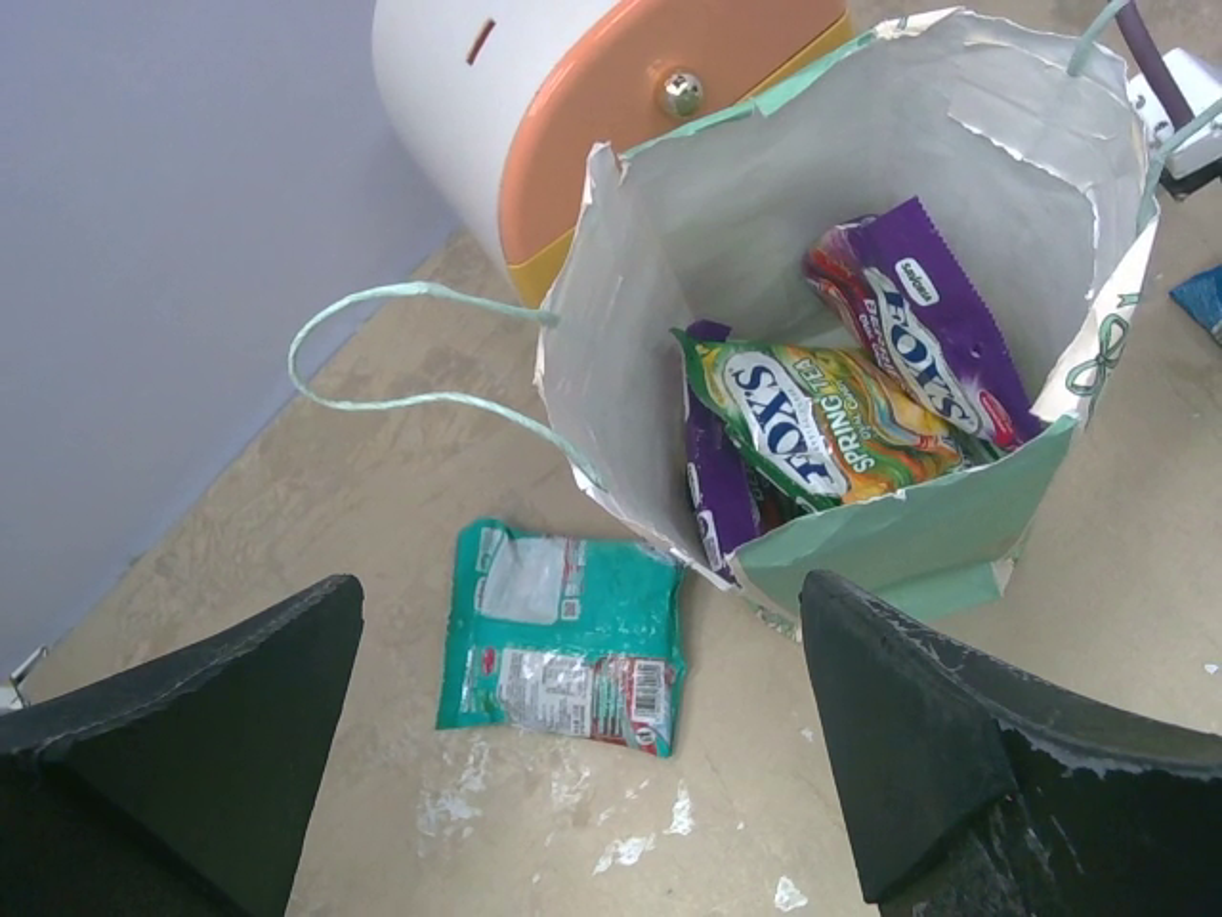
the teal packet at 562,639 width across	14.9 centimeters
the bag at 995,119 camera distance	28.2 centimeters
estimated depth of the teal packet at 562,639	44.8 centimeters
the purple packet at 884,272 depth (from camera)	31.2 centimeters
